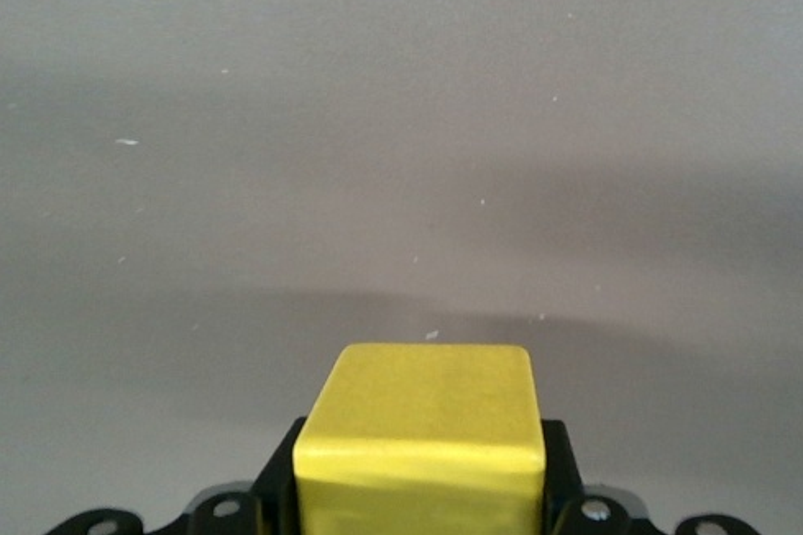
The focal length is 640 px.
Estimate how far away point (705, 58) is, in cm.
19.8
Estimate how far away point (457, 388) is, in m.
0.146
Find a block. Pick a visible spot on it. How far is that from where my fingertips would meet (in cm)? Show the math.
Where the fingertips would meet: pixel (433, 455), depth ~ 16.4 cm
Block: pixel (421, 461), depth ~ 12.2 cm
Ahead = object depth - fingertip depth = 12.2 - 16.4 = -4.2 cm
Right of the fingertips ~ 0.0 cm
Down from the fingertips ~ -1.4 cm
Distance = sqrt(ahead**2 + right**2 + down**2) = sqrt((-4.2)**2 + 0.0**2 + (-1.4)**2) = 4.4 cm
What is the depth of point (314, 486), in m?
0.124
